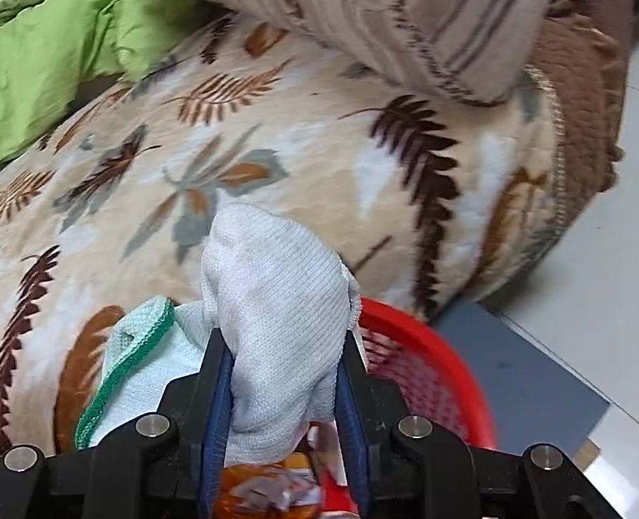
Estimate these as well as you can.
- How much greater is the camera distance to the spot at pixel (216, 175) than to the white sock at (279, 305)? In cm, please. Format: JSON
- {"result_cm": 28.1}
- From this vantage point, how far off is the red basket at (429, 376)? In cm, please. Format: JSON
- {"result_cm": 22.6}
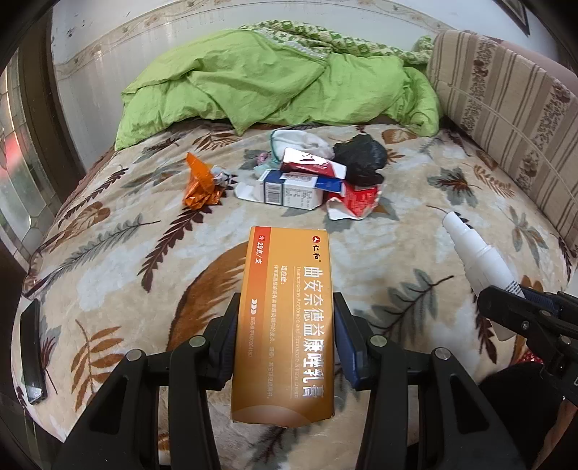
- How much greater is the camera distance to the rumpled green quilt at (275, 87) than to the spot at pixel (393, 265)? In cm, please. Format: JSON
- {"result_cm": 25.6}
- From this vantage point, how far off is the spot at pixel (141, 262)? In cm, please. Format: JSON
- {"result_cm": 22.9}
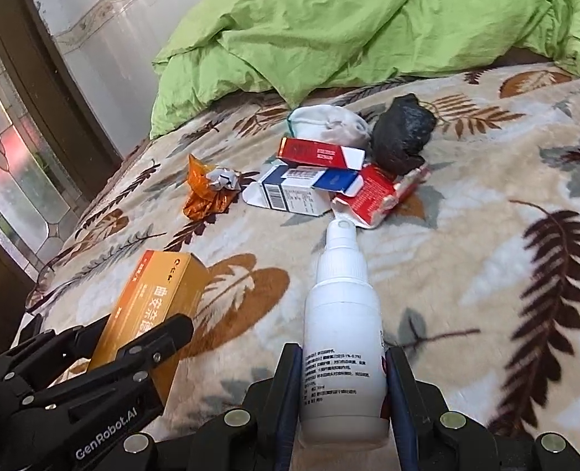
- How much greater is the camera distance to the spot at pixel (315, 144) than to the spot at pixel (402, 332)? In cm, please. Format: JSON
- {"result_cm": 13.1}
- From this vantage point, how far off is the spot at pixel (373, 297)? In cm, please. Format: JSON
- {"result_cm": 12.4}
